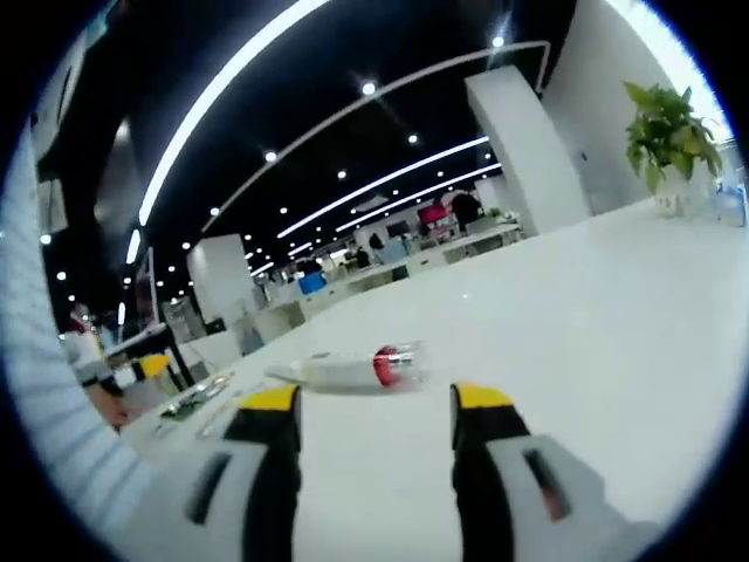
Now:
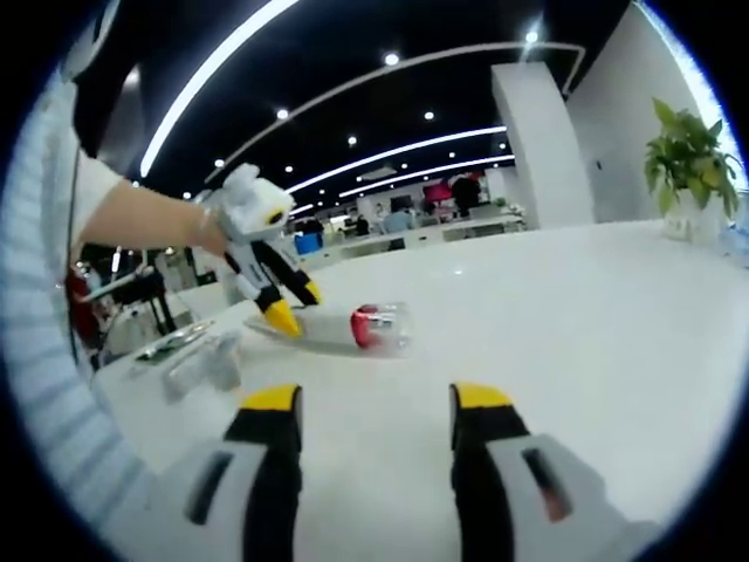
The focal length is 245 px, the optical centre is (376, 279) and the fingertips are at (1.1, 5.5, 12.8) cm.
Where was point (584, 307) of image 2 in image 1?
[587, 305]
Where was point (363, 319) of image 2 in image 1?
[385, 360]
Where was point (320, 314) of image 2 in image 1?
[343, 360]
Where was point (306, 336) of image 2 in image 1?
[331, 382]
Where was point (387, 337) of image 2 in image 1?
[409, 374]
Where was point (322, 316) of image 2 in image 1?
[346, 362]
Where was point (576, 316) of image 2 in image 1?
[580, 315]
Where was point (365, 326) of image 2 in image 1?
[387, 366]
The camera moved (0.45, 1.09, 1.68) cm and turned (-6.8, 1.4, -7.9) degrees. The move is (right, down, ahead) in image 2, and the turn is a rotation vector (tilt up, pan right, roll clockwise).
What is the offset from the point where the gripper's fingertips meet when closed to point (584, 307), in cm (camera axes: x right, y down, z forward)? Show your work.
In image 1: (587, 305)
Lens distortion: too large to triangulate
Depth: about 18.8 cm
Right of the camera: about 22.0 cm
Down from the camera: about 3.0 cm
From the fingertips = (right, down, depth) - fingertips = (22.0, 3.0, 18.8) - (1.1, 5.5, 12.8) = (20.9, -2.5, 6.0) cm
Would closing now pinch that exact spot? no
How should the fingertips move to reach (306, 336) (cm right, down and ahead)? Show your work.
In image 1: (331, 382)
Lens distortion: small
With the camera's turn undone = (331, 382) rotated by (6.8, -1.4, 7.9) degrees = (315, 343)
Disparity in x = 315 - 306 = 9 px, too small to triangulate
Depth: about 26.0 cm
Right of the camera: about -7.8 cm
Down from the camera: about 6.4 cm
From the fingertips = (right, down, depth) - fingertips = (-7.8, 6.4, 26.0) - (1.1, 5.5, 12.8) = (-8.9, 0.9, 13.2) cm
Would closing now pinch that exact spot? no
